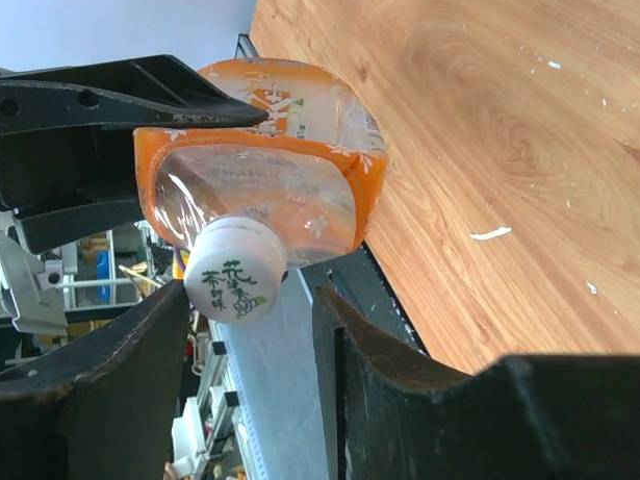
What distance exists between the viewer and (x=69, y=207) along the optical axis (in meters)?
0.206

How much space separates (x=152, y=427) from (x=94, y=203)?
14.4 cm

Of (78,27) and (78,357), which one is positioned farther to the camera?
(78,27)

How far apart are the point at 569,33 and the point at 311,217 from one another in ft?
0.639

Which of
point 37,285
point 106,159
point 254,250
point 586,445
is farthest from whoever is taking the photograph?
point 37,285

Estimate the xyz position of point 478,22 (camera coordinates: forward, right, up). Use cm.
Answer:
(31.1, 10.5, 14.6)

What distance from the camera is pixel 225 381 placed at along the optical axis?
36.99 inches

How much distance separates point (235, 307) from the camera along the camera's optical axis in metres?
0.135

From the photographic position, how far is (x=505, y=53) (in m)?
0.294

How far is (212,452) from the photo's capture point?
0.982m

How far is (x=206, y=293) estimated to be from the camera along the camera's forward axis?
0.435 feet

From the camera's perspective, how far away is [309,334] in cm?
55.0

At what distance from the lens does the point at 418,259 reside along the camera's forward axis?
37.4cm

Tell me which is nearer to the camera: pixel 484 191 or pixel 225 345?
pixel 484 191

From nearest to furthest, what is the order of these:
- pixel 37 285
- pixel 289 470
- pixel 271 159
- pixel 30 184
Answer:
pixel 271 159 < pixel 30 184 < pixel 289 470 < pixel 37 285

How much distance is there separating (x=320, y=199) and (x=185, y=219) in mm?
51

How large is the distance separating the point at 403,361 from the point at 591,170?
21.8 centimetres

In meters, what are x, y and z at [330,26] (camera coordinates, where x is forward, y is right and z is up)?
(0.482, 0.010, 0.230)

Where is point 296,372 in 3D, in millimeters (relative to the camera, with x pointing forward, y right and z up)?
(589, -33, -174)

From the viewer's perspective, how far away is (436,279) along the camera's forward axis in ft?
1.173

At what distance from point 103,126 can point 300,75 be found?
0.116 meters

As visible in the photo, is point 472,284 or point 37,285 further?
point 37,285

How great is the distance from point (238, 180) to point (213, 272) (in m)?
0.045
